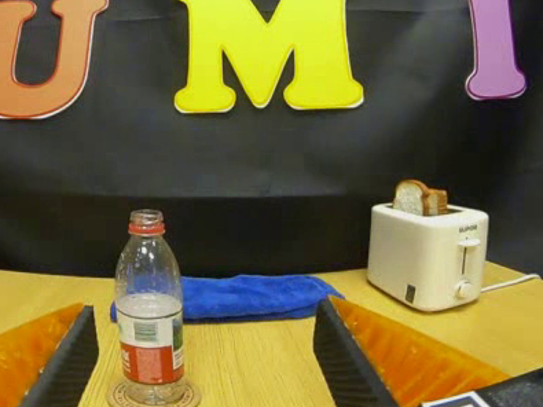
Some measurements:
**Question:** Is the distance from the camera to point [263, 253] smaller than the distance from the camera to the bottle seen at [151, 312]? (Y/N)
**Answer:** N.

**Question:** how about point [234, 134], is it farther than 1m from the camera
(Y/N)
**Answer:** N.

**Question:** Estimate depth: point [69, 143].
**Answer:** 0.703m.

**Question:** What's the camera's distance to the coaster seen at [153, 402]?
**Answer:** 0.351m.

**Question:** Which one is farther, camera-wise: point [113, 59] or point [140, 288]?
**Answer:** Point [113, 59].

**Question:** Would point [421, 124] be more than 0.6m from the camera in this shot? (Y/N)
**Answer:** Y.

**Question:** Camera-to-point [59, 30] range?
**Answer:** 0.675m.

